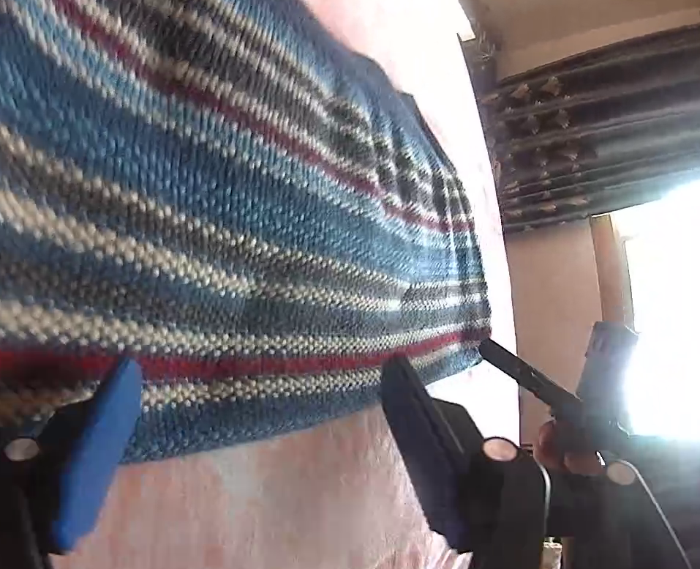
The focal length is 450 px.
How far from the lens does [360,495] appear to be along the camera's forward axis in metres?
0.278

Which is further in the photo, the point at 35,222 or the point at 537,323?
the point at 537,323

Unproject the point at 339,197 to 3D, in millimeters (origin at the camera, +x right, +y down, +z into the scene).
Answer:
(-5, -50, 259)

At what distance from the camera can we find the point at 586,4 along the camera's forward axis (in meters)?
2.098

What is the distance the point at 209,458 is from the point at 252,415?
31mm

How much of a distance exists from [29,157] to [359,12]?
43.5 cm

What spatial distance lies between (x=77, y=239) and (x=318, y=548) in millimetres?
214

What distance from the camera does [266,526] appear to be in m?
0.194

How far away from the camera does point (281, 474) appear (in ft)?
0.680

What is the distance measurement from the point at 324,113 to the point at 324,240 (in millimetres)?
77

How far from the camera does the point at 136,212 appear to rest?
140 mm

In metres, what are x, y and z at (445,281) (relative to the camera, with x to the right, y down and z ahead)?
(0.093, -0.002, 0.428)

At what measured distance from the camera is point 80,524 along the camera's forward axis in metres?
0.065

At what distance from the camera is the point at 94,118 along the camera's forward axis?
12.3cm

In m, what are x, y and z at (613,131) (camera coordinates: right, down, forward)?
(1.625, -0.850, 2.257)

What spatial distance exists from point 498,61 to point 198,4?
118.18 inches

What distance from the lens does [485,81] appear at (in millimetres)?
2581

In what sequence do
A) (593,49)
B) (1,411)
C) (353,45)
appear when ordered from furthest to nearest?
(593,49) → (353,45) → (1,411)

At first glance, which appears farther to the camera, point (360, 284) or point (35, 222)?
point (360, 284)

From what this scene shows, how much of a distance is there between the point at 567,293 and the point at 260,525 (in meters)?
2.614

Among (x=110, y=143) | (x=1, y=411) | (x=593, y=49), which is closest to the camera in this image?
(x=1, y=411)

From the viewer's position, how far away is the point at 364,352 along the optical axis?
0.286m

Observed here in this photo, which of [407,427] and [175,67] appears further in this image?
[175,67]
